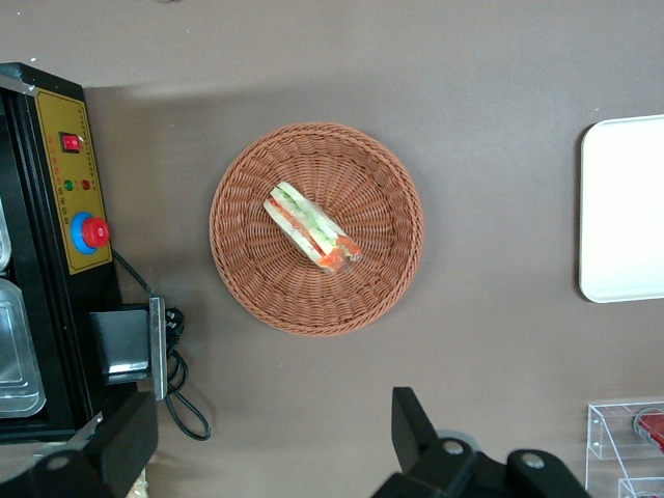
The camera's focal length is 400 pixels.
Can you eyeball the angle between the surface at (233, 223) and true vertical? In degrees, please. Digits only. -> 35
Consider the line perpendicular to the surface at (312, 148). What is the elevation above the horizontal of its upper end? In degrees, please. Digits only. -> 31
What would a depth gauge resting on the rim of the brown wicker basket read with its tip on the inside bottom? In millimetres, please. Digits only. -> 45
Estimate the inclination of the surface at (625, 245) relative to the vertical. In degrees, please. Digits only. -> 89
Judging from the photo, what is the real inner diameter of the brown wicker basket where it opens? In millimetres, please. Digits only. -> 276
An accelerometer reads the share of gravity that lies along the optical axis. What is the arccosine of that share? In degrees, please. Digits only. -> 10
